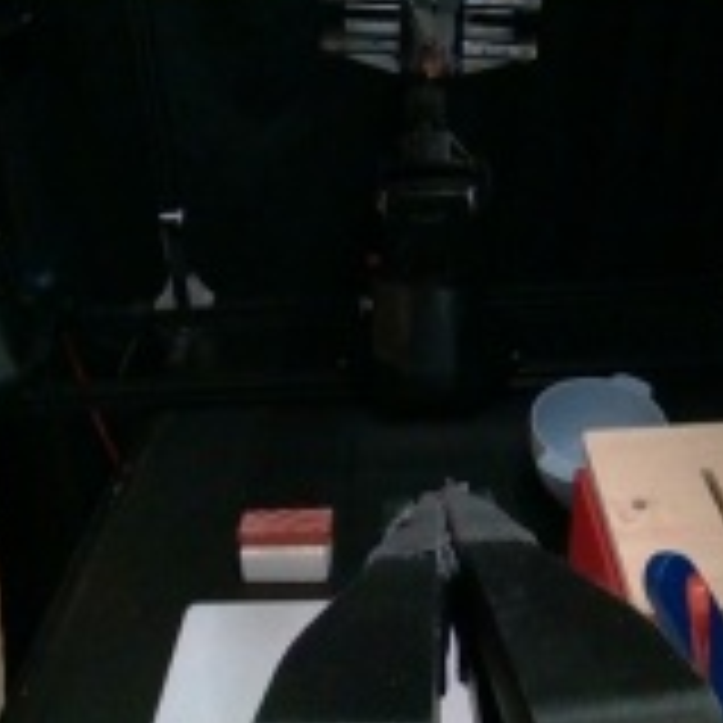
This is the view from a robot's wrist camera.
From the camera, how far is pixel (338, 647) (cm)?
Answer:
8.6 cm
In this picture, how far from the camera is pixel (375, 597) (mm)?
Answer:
97 mm
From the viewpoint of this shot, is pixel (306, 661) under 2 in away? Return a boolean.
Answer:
false
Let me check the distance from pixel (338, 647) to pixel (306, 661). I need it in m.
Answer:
0.004 m
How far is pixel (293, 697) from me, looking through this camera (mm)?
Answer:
77 mm
